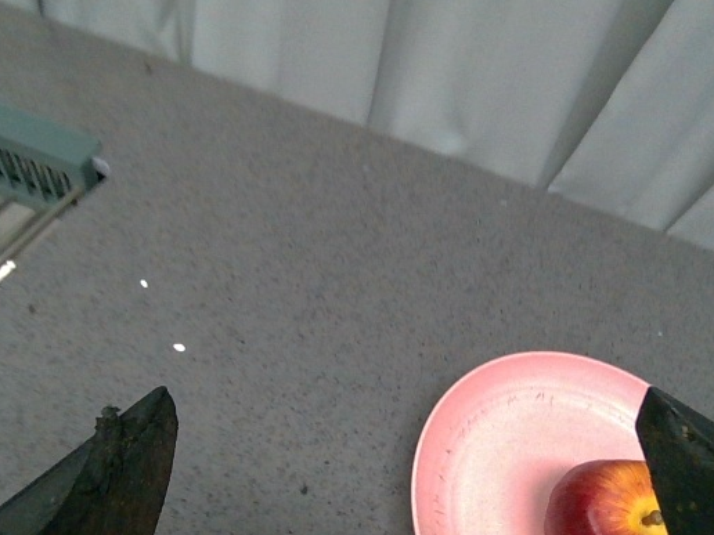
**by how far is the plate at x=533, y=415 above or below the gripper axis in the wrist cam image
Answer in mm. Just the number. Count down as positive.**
187

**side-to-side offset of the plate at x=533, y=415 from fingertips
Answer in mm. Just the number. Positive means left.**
-117

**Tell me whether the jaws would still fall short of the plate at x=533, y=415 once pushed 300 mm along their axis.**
Nope.

